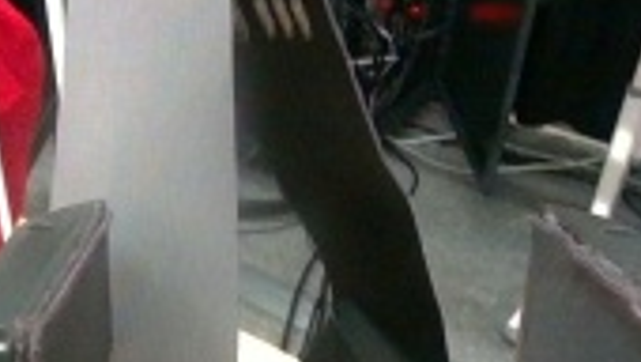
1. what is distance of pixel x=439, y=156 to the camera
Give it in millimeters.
2117 millimeters
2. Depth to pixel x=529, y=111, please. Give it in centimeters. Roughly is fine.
223 centimeters
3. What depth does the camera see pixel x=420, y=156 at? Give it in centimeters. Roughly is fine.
211 centimeters
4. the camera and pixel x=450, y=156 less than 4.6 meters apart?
yes
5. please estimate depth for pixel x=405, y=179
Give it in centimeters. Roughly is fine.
201 centimeters
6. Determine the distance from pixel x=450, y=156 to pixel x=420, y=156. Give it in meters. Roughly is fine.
0.08 meters
